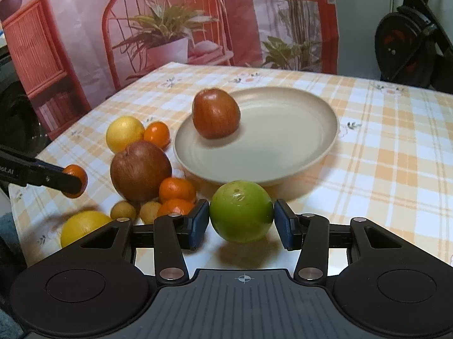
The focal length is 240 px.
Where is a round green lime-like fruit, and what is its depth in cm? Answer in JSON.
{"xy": [241, 205], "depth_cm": 12.8}
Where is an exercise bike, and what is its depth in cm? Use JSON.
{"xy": [411, 39], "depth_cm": 86.8}
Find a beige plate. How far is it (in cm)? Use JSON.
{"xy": [288, 129], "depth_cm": 29.1}
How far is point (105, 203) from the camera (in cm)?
24.9
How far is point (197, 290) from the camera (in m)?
0.053
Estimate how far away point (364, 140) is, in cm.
25.5
